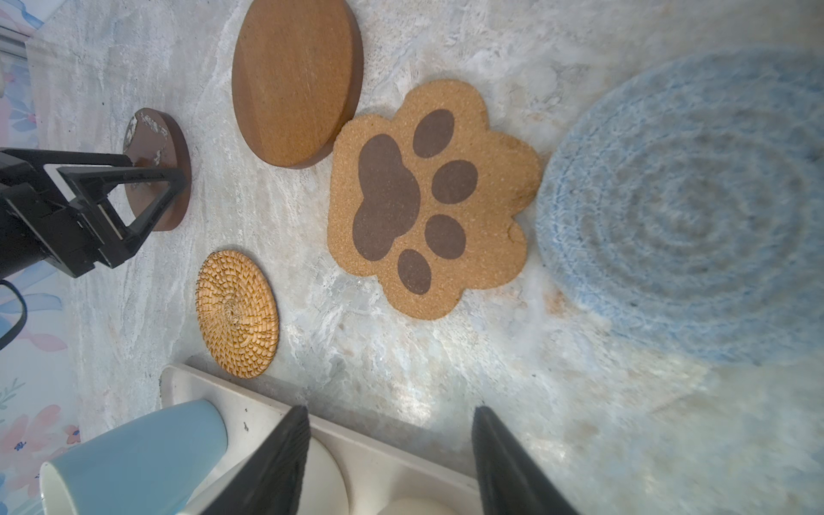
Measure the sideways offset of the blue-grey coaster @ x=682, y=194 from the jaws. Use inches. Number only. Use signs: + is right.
4.4
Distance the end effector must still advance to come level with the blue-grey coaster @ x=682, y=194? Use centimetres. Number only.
4.4
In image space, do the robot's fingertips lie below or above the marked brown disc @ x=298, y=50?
Below
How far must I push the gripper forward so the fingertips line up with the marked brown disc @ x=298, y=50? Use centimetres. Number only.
15.9
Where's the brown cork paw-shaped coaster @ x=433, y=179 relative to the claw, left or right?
right
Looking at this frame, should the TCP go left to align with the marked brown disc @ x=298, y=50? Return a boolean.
True
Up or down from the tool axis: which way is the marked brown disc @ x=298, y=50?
up
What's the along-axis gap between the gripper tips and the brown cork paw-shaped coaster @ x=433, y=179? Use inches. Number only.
3.6
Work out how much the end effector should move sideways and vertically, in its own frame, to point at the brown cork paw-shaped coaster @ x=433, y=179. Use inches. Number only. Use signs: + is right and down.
(1.0, -2.1)
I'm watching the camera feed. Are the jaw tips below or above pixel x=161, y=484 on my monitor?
Above
